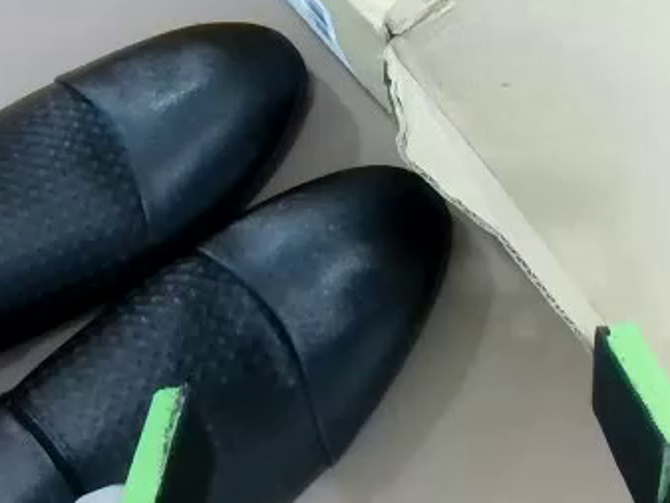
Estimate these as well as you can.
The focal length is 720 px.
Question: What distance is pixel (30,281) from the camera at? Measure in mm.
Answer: 214 millimeters

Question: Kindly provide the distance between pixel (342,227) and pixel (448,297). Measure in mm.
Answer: 53 millimeters

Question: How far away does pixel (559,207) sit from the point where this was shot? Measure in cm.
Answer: 15.2 centimeters

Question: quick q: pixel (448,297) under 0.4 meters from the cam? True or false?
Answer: True

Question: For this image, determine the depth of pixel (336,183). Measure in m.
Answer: 0.231 meters

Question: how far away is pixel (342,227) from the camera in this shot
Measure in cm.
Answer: 22.5 centimeters

